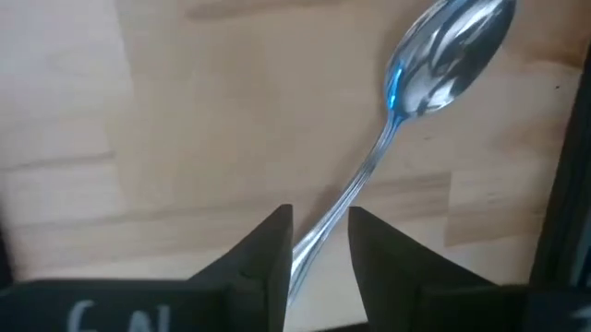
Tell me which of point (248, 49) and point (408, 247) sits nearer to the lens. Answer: point (408, 247)
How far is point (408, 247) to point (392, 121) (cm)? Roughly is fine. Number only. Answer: 9
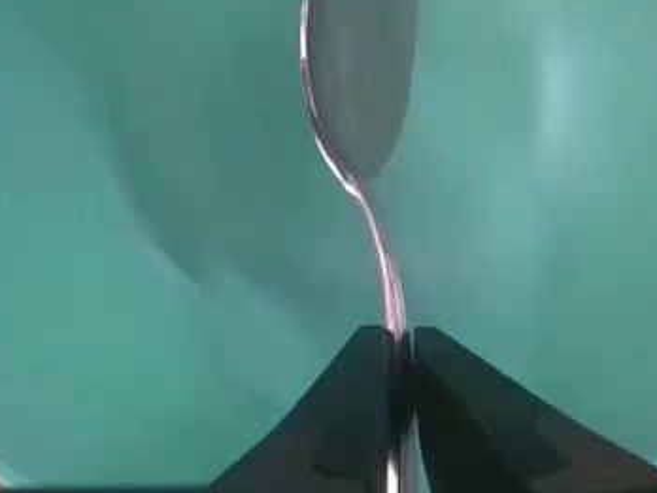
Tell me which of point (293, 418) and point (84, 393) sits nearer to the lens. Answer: point (293, 418)
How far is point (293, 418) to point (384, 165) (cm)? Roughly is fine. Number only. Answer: 10
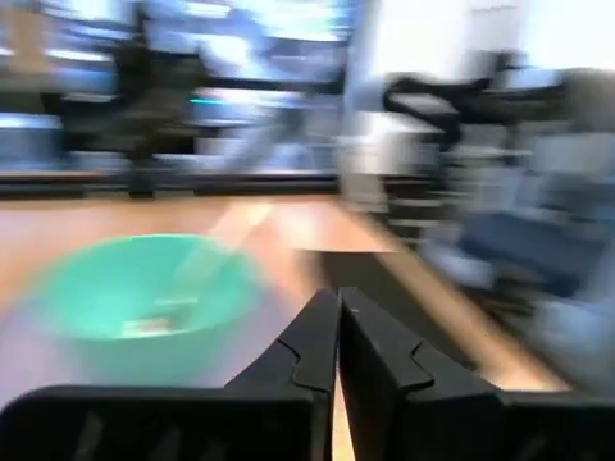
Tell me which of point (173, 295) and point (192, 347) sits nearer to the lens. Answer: point (192, 347)
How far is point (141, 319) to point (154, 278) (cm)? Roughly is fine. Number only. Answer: 4
